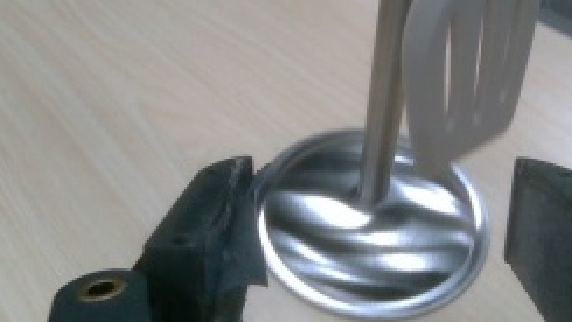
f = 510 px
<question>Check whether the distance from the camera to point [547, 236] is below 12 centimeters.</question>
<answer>Yes</answer>
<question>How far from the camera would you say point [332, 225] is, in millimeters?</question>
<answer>302 millimeters</answer>
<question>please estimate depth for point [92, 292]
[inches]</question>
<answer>2.7 inches</answer>
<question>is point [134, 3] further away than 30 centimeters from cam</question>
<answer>Yes</answer>
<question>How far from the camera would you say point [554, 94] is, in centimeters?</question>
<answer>39.8 centimeters</answer>
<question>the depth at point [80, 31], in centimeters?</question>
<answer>45.8 centimeters</answer>
